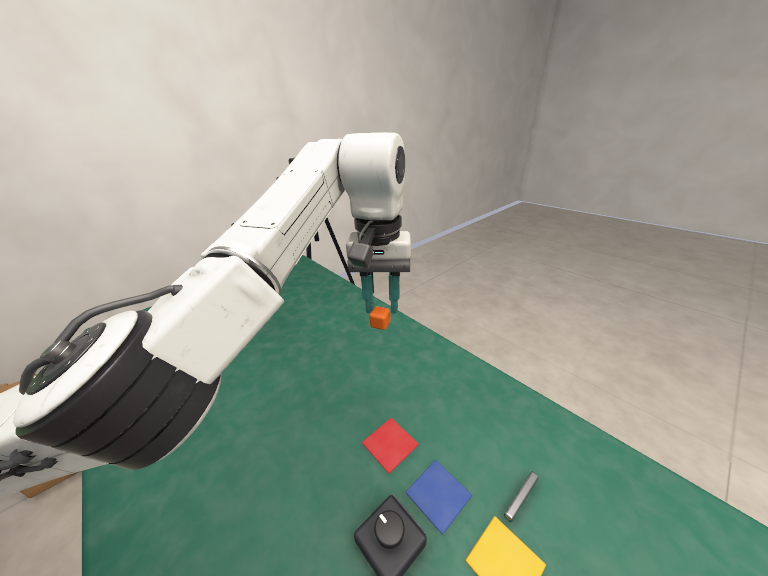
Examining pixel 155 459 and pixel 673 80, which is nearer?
pixel 155 459

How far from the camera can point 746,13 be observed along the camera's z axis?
289.7cm

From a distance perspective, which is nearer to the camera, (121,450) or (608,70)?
(121,450)

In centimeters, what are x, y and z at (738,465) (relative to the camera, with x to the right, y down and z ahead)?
(162.1, 81.1, 133.7)

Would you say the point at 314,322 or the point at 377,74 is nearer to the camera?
the point at 314,322

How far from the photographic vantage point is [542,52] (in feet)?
13.430

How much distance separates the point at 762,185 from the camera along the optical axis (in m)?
3.207

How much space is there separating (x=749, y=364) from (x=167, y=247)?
3.839m

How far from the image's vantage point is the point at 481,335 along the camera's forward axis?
2169 mm

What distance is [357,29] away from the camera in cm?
230.0

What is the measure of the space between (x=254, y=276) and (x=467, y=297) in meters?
2.518

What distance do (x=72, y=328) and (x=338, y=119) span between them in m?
2.688

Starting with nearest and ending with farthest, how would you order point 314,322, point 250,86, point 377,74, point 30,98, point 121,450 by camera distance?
point 121,450
point 314,322
point 30,98
point 250,86
point 377,74

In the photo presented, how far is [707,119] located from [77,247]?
5927 mm

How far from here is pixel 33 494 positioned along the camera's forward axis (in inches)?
52.38

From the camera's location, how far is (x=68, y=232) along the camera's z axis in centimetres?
164.4

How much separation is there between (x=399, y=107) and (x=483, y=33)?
57.70 inches

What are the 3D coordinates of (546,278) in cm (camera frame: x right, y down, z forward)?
(158.0, -9.2, 284.3)

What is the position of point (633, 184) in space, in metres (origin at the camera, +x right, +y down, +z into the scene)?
(3.412, -1.415, 3.998)

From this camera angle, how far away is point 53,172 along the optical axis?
5.017 feet

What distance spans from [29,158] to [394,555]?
7.587 ft

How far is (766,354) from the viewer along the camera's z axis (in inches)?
74.85

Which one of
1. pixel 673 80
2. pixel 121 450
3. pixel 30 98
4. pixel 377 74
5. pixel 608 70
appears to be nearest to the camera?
pixel 121 450
